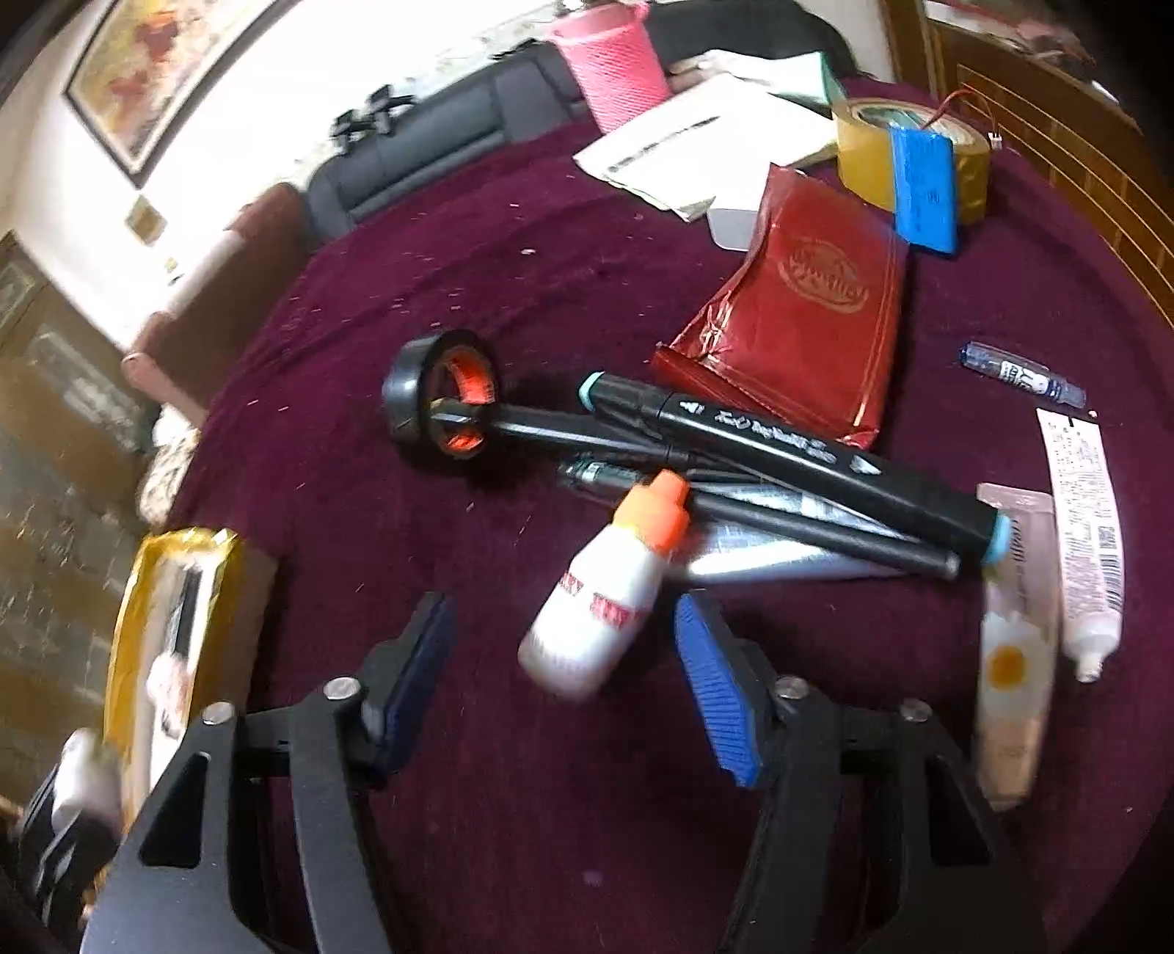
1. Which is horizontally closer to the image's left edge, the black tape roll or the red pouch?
The black tape roll.
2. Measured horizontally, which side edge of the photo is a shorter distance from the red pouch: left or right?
Right.
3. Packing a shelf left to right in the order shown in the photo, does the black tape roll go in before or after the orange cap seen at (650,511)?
Before.
